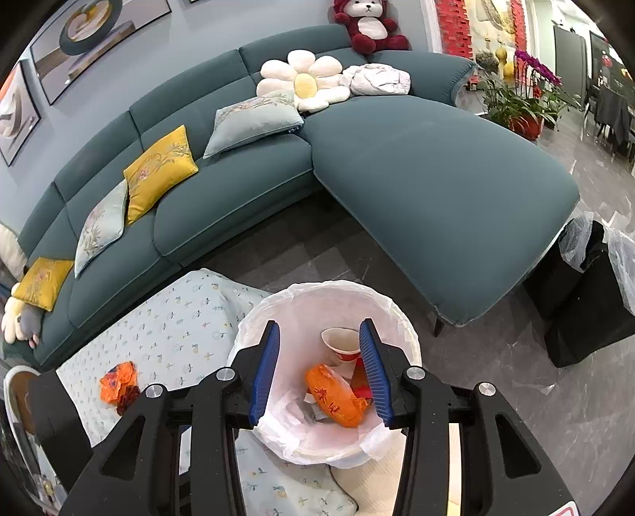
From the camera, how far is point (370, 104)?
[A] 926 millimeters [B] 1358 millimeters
[A]
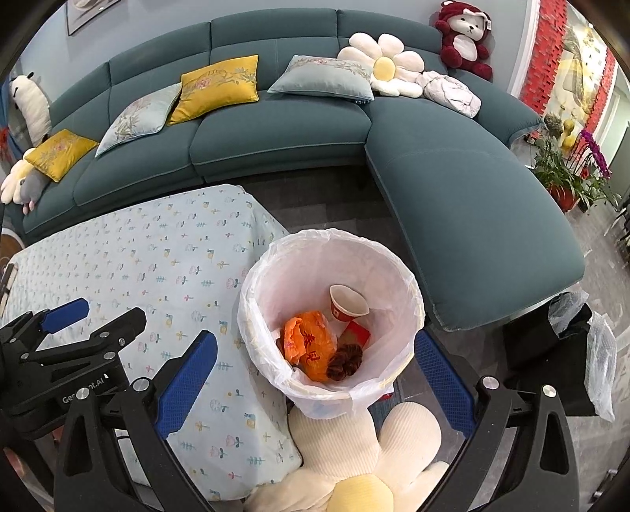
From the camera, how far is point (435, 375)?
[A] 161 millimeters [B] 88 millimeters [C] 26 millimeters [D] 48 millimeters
[B]
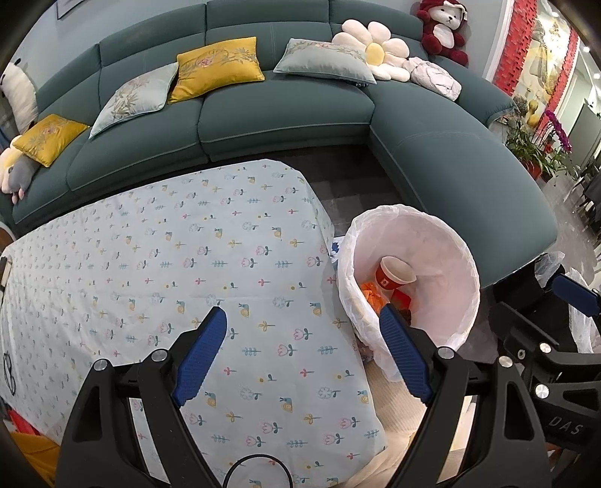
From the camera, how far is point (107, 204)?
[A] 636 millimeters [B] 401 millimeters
[B]
